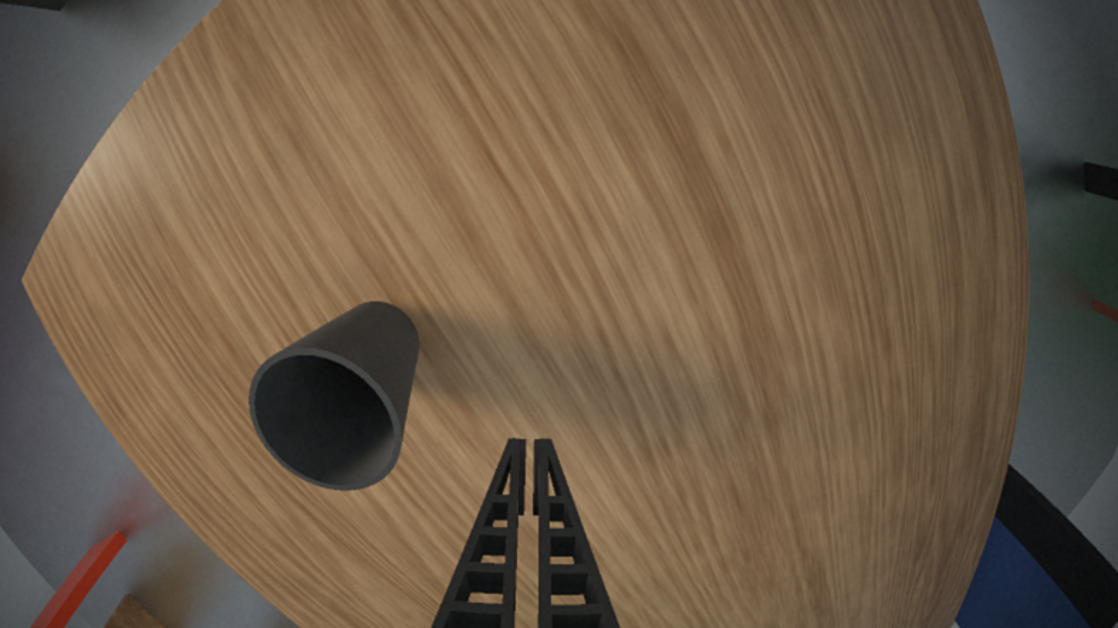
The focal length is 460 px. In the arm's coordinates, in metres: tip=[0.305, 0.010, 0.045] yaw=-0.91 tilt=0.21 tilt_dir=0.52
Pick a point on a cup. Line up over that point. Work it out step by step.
Cup: pixel (334, 402)
Going straight down, the gripper lands at: (525, 323)
Gap right in the image ≈ -0.101 m
Gap up in the image ≈ -0.030 m
Image right, in the arm's axes = (cos(yaw), sin(yaw)) = (cos(-0.91), sin(-0.91)) = (0.614, -0.790)
Image up, in the arm's axes = (-sin(yaw), cos(yaw)) = (0.790, 0.614)
Move = gap right · image right + gap up · image up = -0.101 · (0.614, -0.790) + (-0.030) · (0.790, 0.614) = (-0.086, 0.061) m
New position = tip + move = (0.305, 0.010) + (-0.086, 0.061) = (0.219, 0.071) m
Distance to move = √((-0.086)² + 0.061²) = 0.105 m
Lined up to begin with (within 0.02 m)? 0.105 ≥ 0.02, so no
